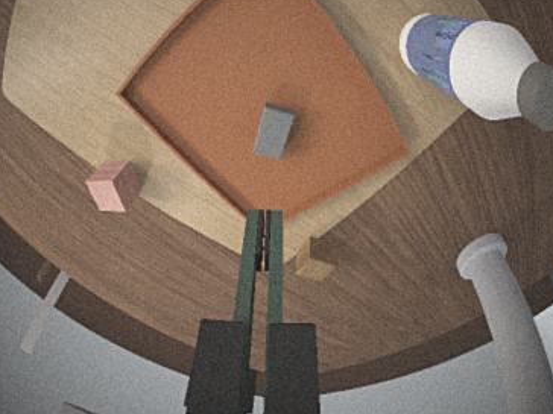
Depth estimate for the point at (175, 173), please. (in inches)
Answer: 10.9 inches
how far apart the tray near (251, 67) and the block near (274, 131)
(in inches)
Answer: 2.3 inches
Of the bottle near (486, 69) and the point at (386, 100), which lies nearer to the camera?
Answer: the bottle near (486, 69)
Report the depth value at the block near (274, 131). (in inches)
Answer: 8.5 inches
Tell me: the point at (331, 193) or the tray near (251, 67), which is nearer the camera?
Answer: the tray near (251, 67)
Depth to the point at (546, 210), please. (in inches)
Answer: 10.9 inches
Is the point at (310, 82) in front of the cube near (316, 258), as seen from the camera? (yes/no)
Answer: yes
